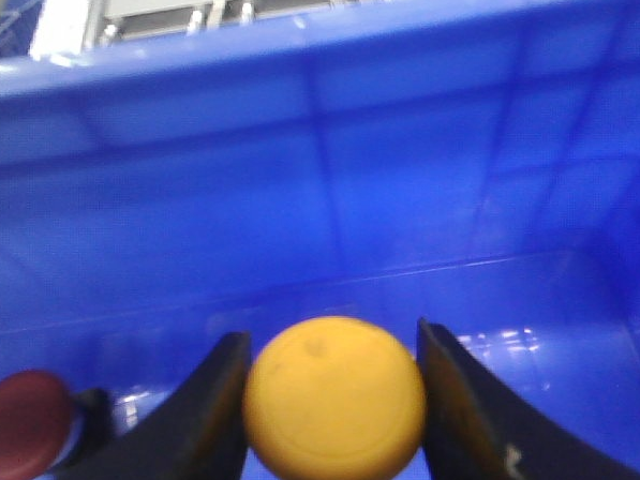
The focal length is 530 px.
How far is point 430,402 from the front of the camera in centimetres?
10.3

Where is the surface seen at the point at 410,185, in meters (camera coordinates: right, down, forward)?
(0.036, -0.022, 0.212)

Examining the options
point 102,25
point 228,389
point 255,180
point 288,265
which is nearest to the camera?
point 228,389

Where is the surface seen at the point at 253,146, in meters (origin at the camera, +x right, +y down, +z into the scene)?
(-0.023, -0.033, 0.182)

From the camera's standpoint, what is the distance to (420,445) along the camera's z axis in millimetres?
102

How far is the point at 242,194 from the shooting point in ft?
0.67

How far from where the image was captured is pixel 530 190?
224mm

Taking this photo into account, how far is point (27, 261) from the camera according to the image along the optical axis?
22.9 centimetres

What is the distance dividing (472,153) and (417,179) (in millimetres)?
23

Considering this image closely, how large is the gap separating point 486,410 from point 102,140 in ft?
0.48

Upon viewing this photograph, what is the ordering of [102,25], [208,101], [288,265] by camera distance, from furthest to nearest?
[102,25] > [288,265] > [208,101]

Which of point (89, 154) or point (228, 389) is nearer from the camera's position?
point (228, 389)

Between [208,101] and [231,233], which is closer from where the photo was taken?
[208,101]

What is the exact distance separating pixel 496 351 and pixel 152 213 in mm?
170

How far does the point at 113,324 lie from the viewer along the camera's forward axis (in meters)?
0.28

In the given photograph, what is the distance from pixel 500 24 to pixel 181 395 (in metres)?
0.13

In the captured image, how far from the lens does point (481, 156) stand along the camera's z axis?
20.1cm

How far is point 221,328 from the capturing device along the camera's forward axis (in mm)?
275

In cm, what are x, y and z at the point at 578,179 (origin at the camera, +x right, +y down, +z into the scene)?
(10.8, -2.5, 22.1)

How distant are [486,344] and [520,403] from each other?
0.606 ft

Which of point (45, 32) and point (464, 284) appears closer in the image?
point (464, 284)

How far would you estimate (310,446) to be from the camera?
0.10 m

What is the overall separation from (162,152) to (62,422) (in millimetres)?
101
